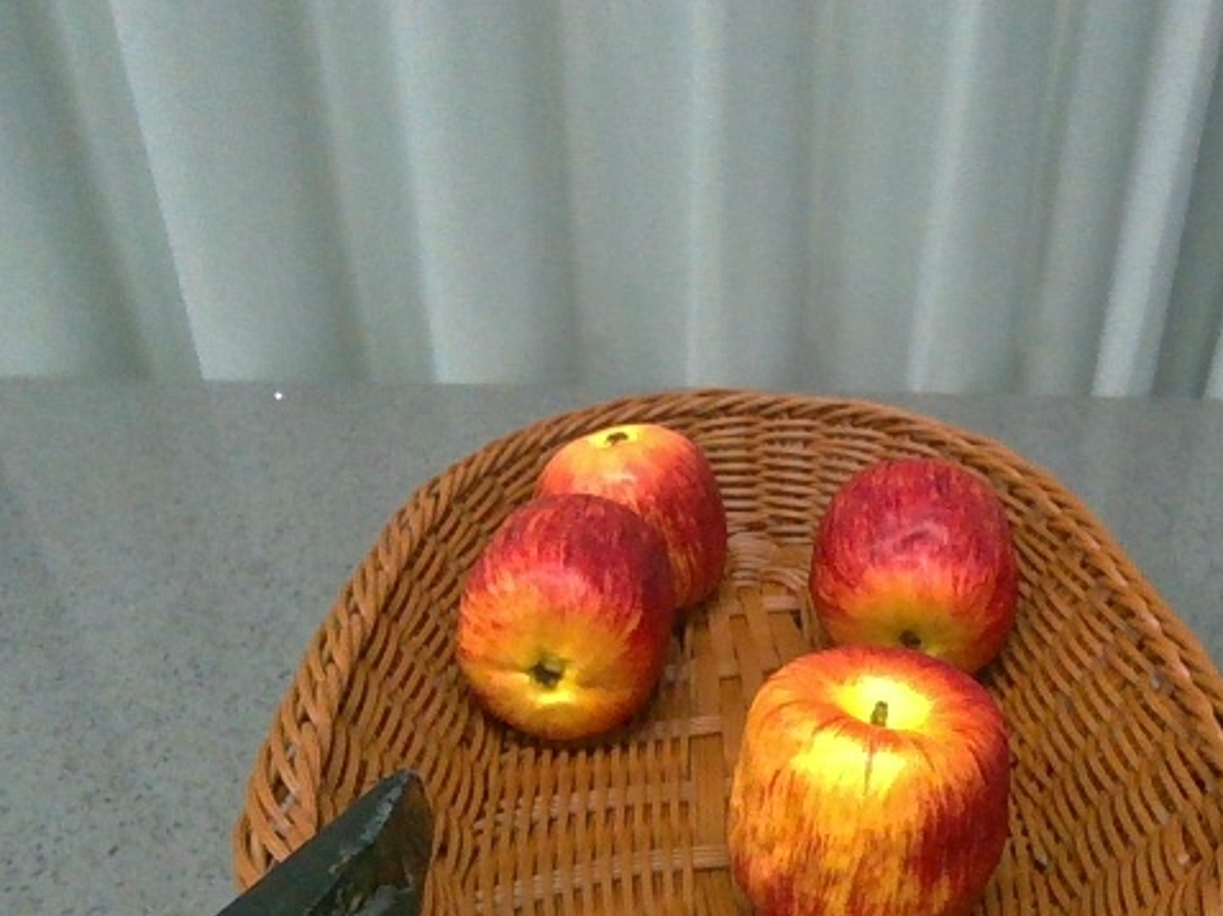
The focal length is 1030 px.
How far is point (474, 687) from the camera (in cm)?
30.9
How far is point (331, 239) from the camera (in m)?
0.643
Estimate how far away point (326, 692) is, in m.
0.259
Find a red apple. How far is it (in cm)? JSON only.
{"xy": [912, 546], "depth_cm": 31.8}
